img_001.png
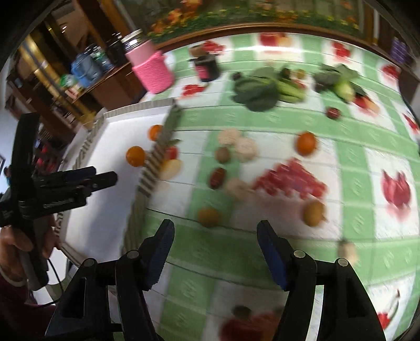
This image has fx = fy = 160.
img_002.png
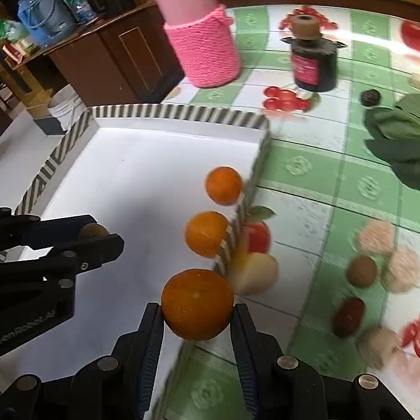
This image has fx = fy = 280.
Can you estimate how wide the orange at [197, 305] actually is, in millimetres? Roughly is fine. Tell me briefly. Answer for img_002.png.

Just about 30 millimetres.

